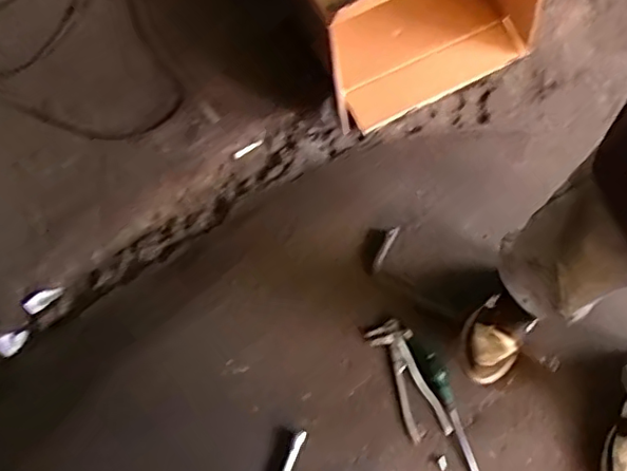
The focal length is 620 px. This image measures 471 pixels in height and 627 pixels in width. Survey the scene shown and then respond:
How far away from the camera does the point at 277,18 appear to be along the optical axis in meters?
1.69

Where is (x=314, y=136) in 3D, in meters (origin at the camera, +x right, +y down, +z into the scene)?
(0.004, -0.243, 1.551)

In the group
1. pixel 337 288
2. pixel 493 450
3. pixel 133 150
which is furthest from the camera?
pixel 133 150

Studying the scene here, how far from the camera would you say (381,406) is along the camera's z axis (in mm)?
1188

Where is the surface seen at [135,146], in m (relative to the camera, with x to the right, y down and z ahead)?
(-0.445, -0.224, 1.631)

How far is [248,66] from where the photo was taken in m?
1.69

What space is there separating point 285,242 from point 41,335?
0.57m

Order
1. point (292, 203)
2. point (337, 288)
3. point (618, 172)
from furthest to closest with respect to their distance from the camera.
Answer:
point (292, 203) > point (337, 288) > point (618, 172)

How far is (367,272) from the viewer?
128.8 centimetres

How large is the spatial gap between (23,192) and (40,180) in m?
0.05

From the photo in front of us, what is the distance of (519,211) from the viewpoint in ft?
4.21

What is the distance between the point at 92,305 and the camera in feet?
4.73

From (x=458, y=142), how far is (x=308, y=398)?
67.8 cm

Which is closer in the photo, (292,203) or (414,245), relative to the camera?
(414,245)

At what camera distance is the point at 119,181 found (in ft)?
5.31

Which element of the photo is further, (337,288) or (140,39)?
(140,39)

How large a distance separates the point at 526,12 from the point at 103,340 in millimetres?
1267

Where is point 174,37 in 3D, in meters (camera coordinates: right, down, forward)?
(-0.363, -0.523, 1.711)

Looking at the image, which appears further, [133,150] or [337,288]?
[133,150]

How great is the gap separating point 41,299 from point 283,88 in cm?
79.7

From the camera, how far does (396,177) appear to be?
1.42 metres

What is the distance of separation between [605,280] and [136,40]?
138.8cm

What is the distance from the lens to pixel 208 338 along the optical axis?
129.4 centimetres
